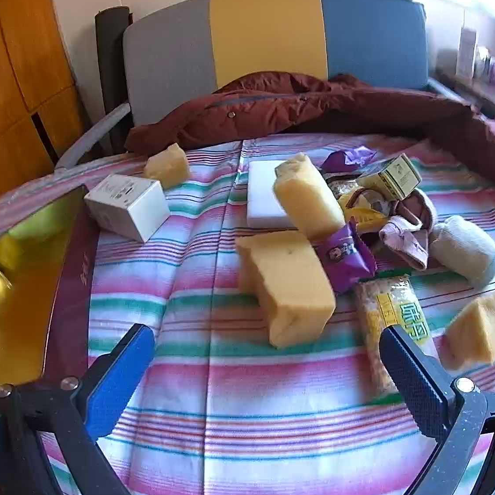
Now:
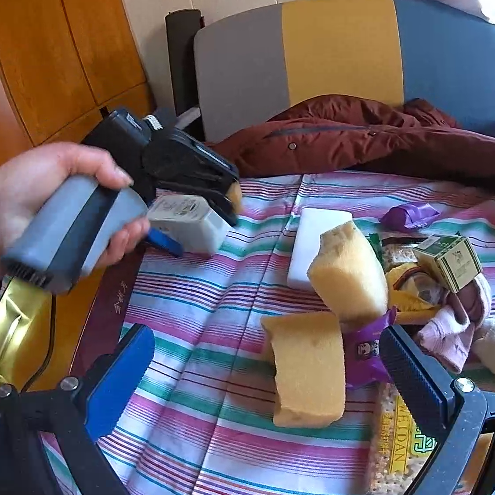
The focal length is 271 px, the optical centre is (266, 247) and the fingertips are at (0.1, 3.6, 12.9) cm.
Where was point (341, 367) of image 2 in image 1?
[321, 267]
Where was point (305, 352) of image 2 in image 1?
[283, 259]
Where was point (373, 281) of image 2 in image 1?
[328, 198]
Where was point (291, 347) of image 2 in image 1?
[269, 257]
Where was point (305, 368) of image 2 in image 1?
[288, 271]
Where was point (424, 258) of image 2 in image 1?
[368, 180]
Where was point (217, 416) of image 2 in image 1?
[208, 356]
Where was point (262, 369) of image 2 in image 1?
[243, 301]
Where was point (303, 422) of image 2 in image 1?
[298, 329]
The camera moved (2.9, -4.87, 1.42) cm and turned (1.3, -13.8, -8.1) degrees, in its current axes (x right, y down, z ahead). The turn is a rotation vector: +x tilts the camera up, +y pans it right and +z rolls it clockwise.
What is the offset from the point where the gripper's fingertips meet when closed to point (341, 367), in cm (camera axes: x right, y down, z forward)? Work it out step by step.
Match in image 1: (321, 267)
Lens distortion: too large to triangulate
Depth: about 15.2 cm
Right of the camera: about 4.7 cm
Down from the camera: about 7.5 cm
Offset = (right, down, depth) - fingertips = (4.7, 7.5, 15.2) - (0.1, 3.6, 12.9) = (4.6, 3.9, 2.3) cm
Between the fingers? no
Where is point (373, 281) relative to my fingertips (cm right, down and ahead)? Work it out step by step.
Match in image 1: (328, 198)
Lens distortion: small
Corrected for the turn = (328, 198) rotated by (-1.3, 13.8, 8.1) degrees = (408, 215)
Shift in y = 215 - 281 = -66 px
Pixels from centre = 215 - 247 = -32 px
Depth = (focal length * move down - pixels from centre * move ahead) / shift = (271 * (-4.87) - (-32) * 1.42) / (-66) = (-1319.77 - (-45.44)) / (-66) = -1274.33 / (-66) = 19.3 cm
Right of the camera: about 8.1 cm
Down from the camera: about 2.6 cm
Offset = (right, down, depth) - fingertips = (8.1, 2.6, 19.3) - (0.1, 3.6, 12.9) = (8.0, -1.0, 6.4) cm
Between the fingers? no
